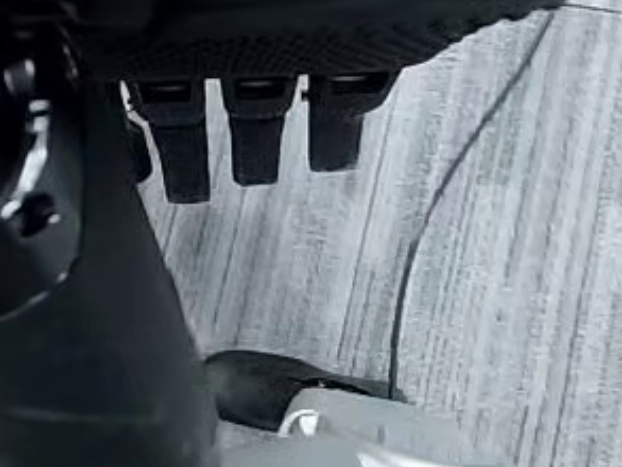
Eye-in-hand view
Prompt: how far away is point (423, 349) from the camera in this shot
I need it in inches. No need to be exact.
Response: roughly 23 in

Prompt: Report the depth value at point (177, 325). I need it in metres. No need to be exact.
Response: roughly 0.08 m

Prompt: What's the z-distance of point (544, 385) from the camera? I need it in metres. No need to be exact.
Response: roughly 0.59 m

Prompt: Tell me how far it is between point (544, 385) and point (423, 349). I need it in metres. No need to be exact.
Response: roughly 0.10 m

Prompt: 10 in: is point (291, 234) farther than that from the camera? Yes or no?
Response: yes

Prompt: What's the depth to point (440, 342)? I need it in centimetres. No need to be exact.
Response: roughly 59 cm

